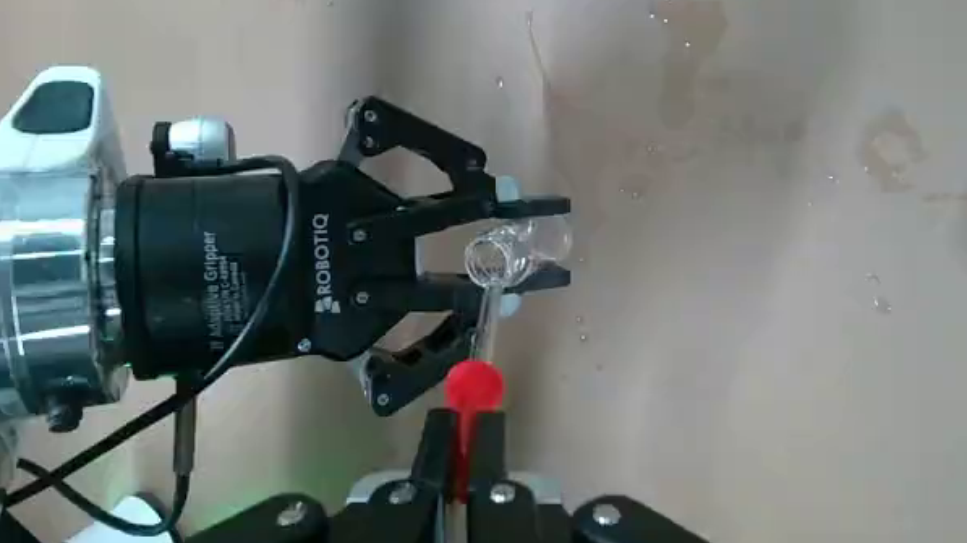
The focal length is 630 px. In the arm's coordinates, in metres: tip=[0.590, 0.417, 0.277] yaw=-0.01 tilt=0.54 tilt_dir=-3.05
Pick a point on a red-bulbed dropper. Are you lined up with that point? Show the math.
Red-bulbed dropper: pixel (475, 383)
Spot straight below the gripper: (719, 242)
Offset right in the picture ≈ -0.007 m
Offset up in the picture ≈ 0.009 m (measured in the arm's xy plane; from this camera angle, the point appears below the landing spot)
Picture right, in the arm's axes = (cos(yaw), sin(yaw)) = (cos(-0.01), sin(-0.01)) = (1.000, -0.010)
Picture up, in the arm's axes = (-sin(yaw), cos(yaw)) = (0.010, 1.000)
Move = offset right · picture right + offset up · picture up = -0.007 · (1.000, -0.010) + 0.009 · (0.010, 1.000) = (-0.007, 0.009) m
Target = tip + move = (0.590, 0.417) + (-0.007, 0.009) = (0.583, 0.426) m
Distance to move = √((-0.007)² + 0.009²) = 0.011 m
Lined up (within 0.02 m)? 0.011 < 0.02, so yes
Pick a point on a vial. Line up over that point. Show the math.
Vial: pixel (494, 260)
Spot straight below the gripper: (719, 242)
Offset right in the picture ≈ -0.054 m
Offset up in the picture ≈ 0.019 m (measured in the arm's xy plane; from this camera angle, the point appears below the landing spot)
Picture right, in the arm's axes = (cos(yaw), sin(yaw)) = (cos(-0.01), sin(-0.01)) = (1.000, -0.010)
Picture up, in the arm's axes = (-sin(yaw), cos(yaw)) = (0.010, 1.000)
Move = offset right · picture right + offset up · picture up = -0.054 · (1.000, -0.010) + 0.019 · (0.010, 1.000) = (-0.054, 0.020) m
Target = tip + move = (0.590, 0.417) + (-0.054, 0.020) = (0.536, 0.437) m
Distance to move = √((-0.054)² + 0.020²) = 0.058 m
Already lined up (within 0.02 m)? 0.058 ≥ 0.02, so no
